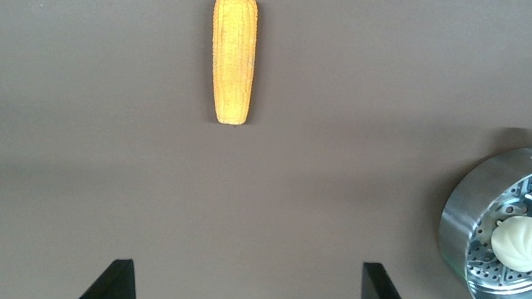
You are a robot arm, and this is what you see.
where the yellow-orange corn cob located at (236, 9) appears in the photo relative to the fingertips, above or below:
above
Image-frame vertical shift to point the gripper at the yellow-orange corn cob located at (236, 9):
up
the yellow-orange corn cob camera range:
17 inches
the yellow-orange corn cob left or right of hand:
left
